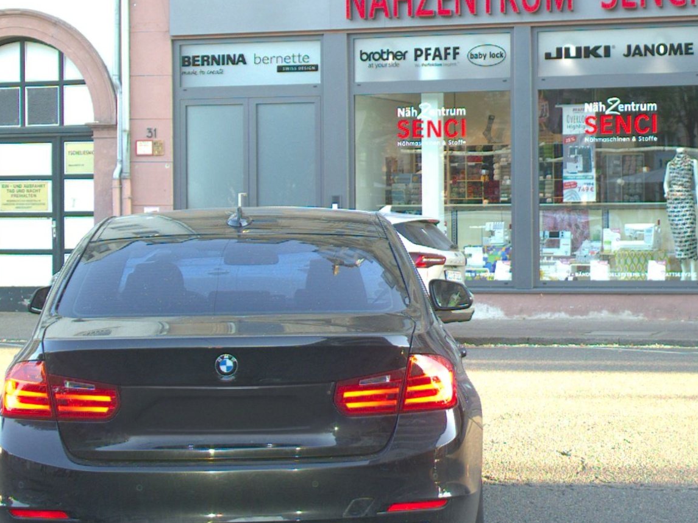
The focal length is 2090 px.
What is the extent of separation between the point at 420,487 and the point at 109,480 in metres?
1.01

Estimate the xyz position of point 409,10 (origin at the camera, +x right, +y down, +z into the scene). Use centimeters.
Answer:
(75, -308, 2567)

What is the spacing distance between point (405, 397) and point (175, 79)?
2045 centimetres

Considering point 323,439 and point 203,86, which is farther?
point 203,86

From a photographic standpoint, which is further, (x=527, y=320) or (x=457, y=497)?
(x=527, y=320)

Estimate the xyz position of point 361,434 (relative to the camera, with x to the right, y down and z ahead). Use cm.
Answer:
(4, 56, 685)

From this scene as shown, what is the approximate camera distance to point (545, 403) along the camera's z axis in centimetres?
1428

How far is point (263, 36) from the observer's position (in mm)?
26453

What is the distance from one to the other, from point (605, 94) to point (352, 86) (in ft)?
13.4

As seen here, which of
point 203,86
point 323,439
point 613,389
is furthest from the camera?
point 203,86

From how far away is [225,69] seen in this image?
1065 inches

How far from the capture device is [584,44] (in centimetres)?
2508

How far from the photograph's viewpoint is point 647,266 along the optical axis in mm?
25620

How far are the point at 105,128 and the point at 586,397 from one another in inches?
557

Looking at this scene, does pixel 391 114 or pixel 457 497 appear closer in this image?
pixel 457 497

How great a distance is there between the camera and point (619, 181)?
1118 inches

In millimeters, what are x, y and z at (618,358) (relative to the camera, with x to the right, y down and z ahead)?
(2446, 883, 18910)

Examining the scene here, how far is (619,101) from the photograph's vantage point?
93.8ft

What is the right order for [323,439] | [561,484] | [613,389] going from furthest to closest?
1. [613,389]
2. [561,484]
3. [323,439]

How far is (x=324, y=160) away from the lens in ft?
86.2

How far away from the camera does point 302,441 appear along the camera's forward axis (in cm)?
683

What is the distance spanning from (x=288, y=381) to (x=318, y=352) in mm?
139

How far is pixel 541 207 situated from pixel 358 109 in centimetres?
264
